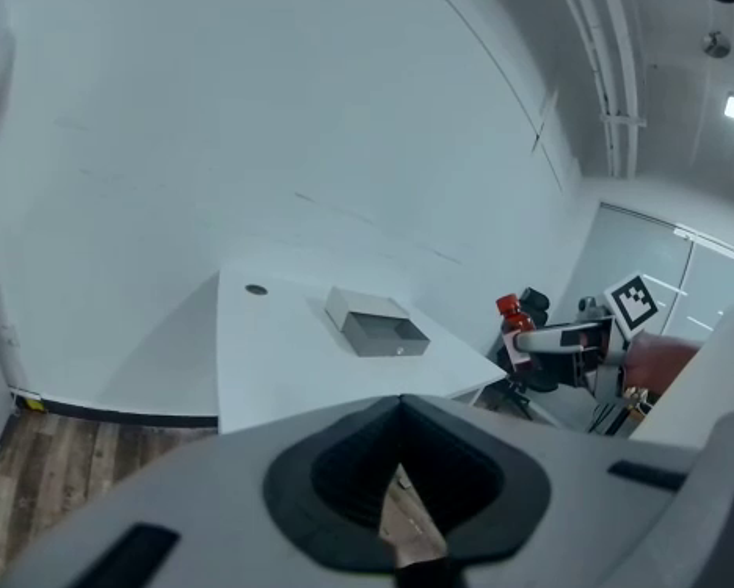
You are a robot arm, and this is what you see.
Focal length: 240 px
Pixel (461, 105) has a depth from the camera of 0.832 m.
The actual distance between pixel (504, 145) and pixel (499, 160) is close to 0.101 m.
Of pixel (504, 145) and pixel (593, 304), the one with the larger depth is pixel (504, 145).
The photo places pixel (513, 113) at a depth of 0.989 m.
For pixel (499, 160) versus pixel (275, 246), the deeper object is pixel (499, 160).
